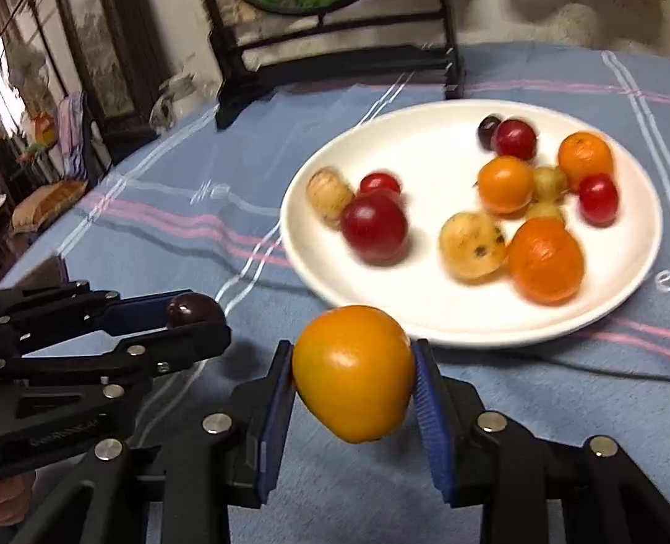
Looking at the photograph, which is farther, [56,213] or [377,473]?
[56,213]

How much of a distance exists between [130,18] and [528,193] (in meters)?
1.652

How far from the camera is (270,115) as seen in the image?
47.5 cm

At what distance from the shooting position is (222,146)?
46.1cm

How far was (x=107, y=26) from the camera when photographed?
113.0 cm

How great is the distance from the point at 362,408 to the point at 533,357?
11.2 cm

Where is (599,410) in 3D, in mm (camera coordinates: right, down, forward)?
(117, 64, 132)

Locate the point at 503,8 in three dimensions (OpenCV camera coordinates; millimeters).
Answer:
(453, -719, 782)

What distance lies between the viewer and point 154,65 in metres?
1.315

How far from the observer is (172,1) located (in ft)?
3.861

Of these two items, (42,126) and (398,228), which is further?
(42,126)

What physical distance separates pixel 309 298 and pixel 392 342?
134 millimetres

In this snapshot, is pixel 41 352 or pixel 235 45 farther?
pixel 235 45

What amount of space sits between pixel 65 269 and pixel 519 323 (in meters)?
0.444

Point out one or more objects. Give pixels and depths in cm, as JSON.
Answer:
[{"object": "white plate", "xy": [634, 247], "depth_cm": 16.8}, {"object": "orange fruit", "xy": [354, 374], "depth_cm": 9.9}]

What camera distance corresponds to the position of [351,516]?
140 mm

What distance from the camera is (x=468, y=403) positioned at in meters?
0.086

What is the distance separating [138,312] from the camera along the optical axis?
17.5 cm
